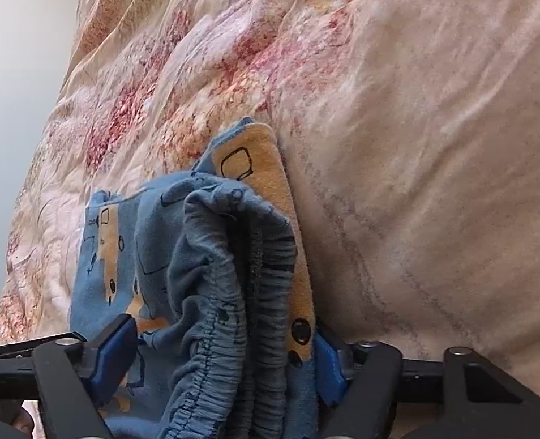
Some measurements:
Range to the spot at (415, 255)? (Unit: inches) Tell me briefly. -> Roughly 4.2 inches.
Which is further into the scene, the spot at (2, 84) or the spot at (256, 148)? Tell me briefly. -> The more distant is the spot at (2, 84).
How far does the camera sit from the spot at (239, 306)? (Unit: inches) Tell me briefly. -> That's 4.5 inches.
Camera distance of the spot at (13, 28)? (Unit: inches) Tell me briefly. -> Close to 68.2 inches.
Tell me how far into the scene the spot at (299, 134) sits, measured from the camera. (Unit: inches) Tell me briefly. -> Looks like 5.8 inches.
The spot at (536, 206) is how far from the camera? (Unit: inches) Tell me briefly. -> Its depth is about 3.2 inches.
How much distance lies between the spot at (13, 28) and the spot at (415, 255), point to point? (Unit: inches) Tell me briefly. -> Close to 91.8 inches.
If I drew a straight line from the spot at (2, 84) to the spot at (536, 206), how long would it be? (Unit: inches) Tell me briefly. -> Approximately 82.7 inches.
